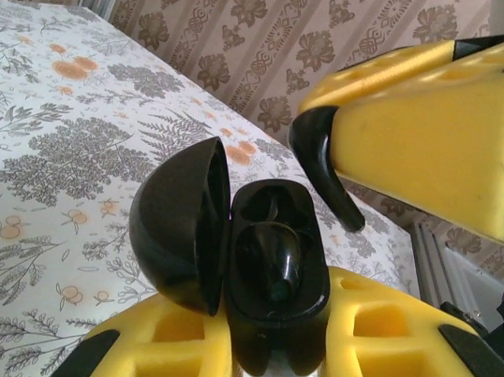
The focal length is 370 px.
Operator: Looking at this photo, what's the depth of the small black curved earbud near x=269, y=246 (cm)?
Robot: approx. 6.4 cm
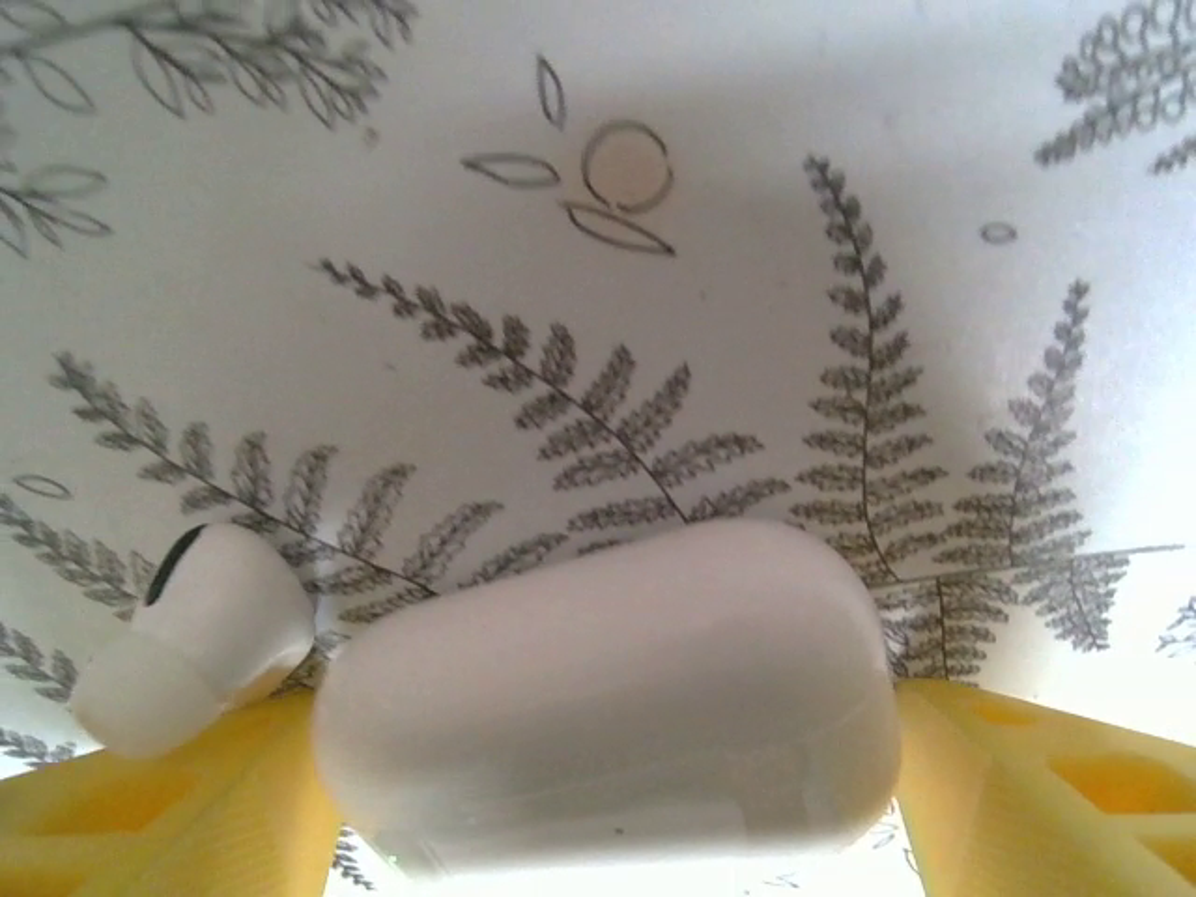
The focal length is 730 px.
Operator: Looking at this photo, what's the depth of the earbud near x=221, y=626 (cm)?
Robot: approx. 7.6 cm
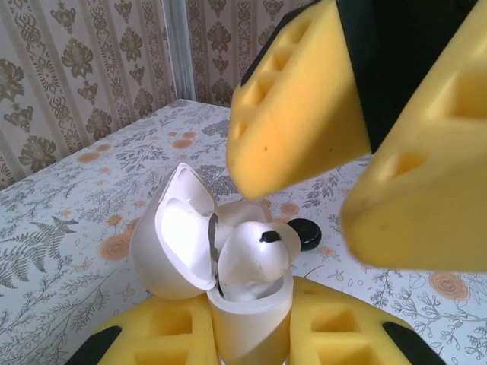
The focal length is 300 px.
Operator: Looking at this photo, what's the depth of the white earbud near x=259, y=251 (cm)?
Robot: approx. 6.4 cm
